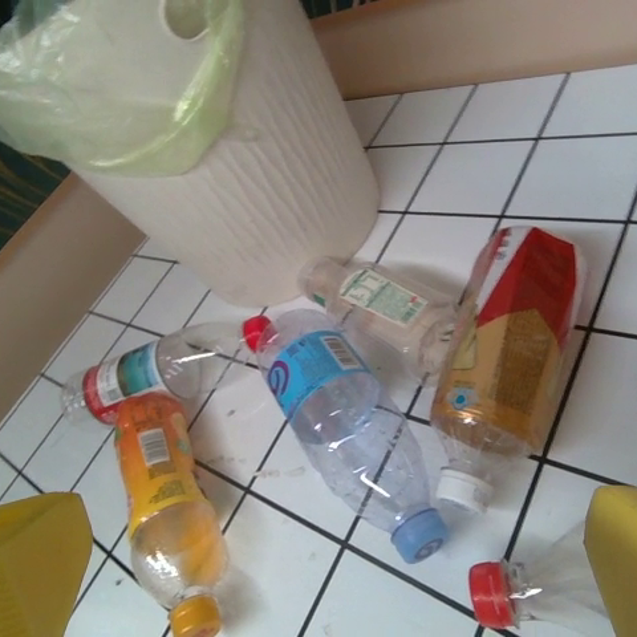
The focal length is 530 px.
Centring the red cap located at 493,595 horizontally in the photo means moving it to the left.
From the camera's view, relative to the red label located at 503,358, the floor bottles located at 381,470 is on the left.
The orange bottle located at 159,506, when compared with the red cap located at 493,595 in the photo, sits on the left.
The vertical direction in the picture that takes the floor bottles located at 381,470 to the red label located at 503,358 is up.
In this shot, the vertical image direction of the orange bottle located at 159,506 with respect to the red label located at 503,358 is down.
Relative to the orange bottle located at 159,506, the red cap located at 493,595 in camera depth is closer.
